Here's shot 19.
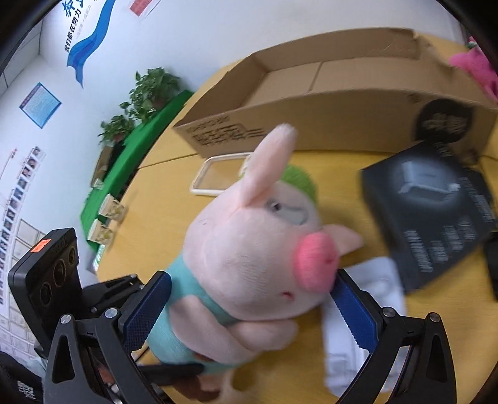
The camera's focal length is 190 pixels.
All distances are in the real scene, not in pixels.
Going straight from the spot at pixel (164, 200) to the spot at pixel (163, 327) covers 317 millimeters.
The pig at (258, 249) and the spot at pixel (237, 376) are 158 millimeters apart.
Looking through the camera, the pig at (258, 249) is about 86 millimeters away.
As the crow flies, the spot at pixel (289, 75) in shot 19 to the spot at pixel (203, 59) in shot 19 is 804 millimeters.
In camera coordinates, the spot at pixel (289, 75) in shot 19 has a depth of 344 millimeters.
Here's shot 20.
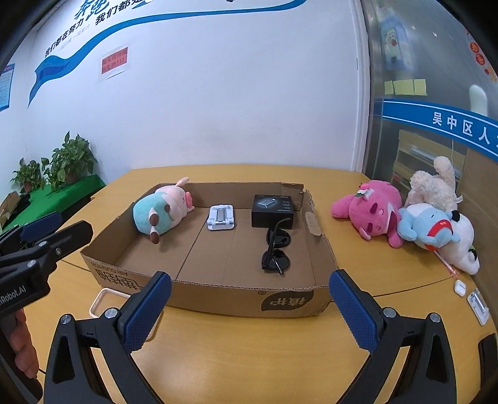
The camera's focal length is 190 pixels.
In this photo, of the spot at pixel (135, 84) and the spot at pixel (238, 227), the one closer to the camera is the spot at pixel (238, 227).
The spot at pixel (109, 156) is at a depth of 958 millimeters.
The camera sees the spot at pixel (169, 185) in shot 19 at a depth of 391 millimeters.
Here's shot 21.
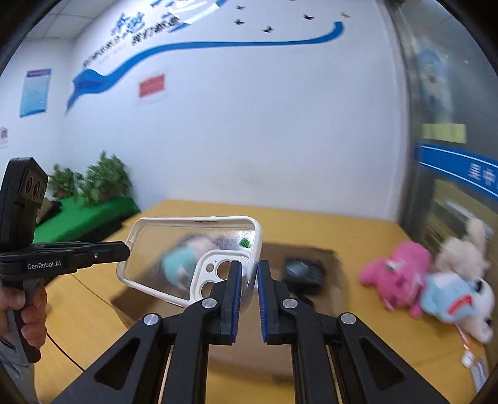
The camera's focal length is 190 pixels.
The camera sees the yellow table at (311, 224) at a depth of 811 millimeters.
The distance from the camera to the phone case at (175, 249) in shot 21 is 170 millimeters.
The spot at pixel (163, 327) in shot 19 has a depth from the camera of 98 millimeters.
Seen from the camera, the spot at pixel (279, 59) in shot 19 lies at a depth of 348 millimeters.
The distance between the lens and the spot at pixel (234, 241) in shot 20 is 421 millimeters.
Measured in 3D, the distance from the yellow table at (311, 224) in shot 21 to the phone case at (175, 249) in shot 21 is 727 millimeters.
